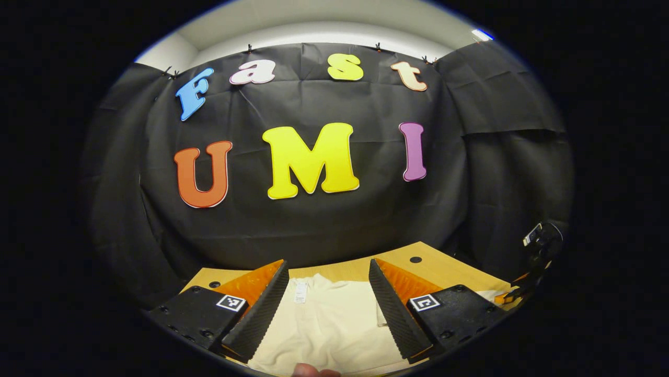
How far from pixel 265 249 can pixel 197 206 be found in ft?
1.18

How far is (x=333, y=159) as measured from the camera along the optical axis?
23.73 inches

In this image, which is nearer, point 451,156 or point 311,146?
point 311,146

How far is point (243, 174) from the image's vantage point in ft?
1.83

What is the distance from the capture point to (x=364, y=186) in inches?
24.89

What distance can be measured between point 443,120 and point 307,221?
0.89 metres

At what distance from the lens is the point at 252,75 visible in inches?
20.70

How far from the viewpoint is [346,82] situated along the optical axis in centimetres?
59.8

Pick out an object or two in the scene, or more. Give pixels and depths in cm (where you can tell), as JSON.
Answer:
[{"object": "light wooden table", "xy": [444, 269], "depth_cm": 44.5}, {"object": "cream garment", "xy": [334, 324]}]

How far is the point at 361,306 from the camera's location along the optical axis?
1.060 ft

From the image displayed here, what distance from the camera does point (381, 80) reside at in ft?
1.99

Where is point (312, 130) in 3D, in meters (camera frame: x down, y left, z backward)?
(-0.263, 0.077, -0.588)

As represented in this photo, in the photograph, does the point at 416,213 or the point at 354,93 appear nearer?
the point at 354,93

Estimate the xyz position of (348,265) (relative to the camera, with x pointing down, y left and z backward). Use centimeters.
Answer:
(32.6, -5.9, -59.6)

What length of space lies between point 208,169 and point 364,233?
0.71m

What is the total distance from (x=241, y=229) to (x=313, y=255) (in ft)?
1.03

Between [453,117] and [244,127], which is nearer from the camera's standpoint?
[244,127]

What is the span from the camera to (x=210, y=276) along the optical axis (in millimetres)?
468
